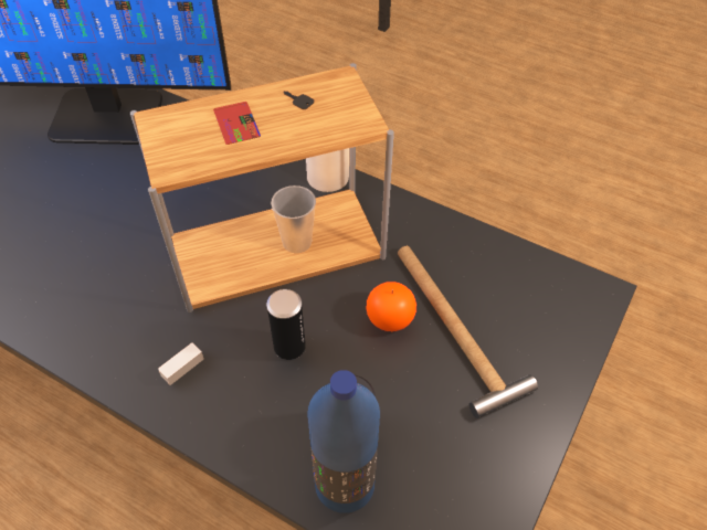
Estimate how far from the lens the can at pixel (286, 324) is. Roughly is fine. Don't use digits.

one hundred nine centimetres

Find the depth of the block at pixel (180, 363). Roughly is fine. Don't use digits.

one hundred fifteen centimetres

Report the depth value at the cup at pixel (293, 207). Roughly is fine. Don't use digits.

one hundred twenty-nine centimetres

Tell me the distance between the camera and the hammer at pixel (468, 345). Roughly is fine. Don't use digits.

one hundred seventeen centimetres

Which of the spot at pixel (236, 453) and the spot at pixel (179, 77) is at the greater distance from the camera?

the spot at pixel (179, 77)

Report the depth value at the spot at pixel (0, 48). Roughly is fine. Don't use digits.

one hundred forty-one centimetres

